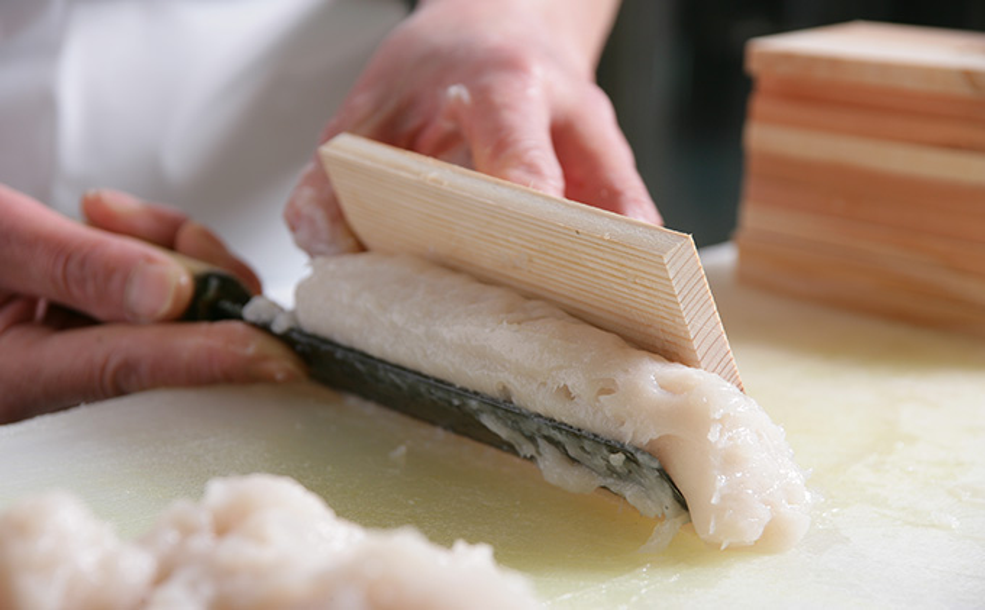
physical length of the fish paste lump seen at 569,383 ... 6 in
range to the knife handle seen at 212,291 ... 19 in
